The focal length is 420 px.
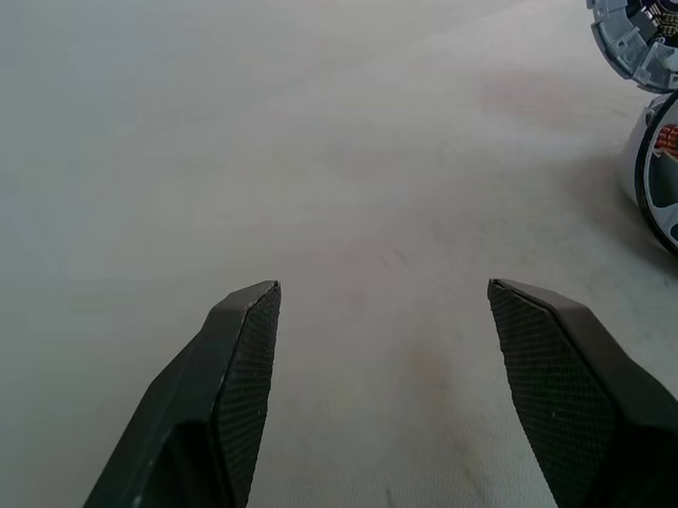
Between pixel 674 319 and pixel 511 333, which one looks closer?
pixel 511 333

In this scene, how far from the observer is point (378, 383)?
115 millimetres

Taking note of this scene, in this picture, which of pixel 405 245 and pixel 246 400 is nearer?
pixel 246 400

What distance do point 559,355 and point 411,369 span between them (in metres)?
0.05

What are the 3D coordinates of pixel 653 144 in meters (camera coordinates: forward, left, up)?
(0.142, -0.108, 0.039)

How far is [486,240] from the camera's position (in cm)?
15.7

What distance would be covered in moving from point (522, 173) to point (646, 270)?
62 millimetres

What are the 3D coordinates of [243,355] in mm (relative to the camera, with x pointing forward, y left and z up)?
(69, 16, -16)

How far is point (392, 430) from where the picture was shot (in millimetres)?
108

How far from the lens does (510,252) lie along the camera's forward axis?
154mm

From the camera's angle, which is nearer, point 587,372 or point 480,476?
point 587,372

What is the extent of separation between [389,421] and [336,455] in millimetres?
16

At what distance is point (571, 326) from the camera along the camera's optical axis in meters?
0.07

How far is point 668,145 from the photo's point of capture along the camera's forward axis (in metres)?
0.14

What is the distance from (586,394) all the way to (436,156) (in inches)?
5.73

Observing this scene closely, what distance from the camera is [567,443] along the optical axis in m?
0.07

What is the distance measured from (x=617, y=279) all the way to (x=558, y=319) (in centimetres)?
9.7

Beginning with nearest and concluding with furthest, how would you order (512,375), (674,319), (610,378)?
(610,378)
(512,375)
(674,319)

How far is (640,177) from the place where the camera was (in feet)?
0.48

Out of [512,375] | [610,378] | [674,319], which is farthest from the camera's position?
[674,319]

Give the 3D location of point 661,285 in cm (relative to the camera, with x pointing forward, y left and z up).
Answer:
(14.7, -11.5, -1.1)

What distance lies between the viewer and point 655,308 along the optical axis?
141mm

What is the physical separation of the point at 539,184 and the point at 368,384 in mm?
121
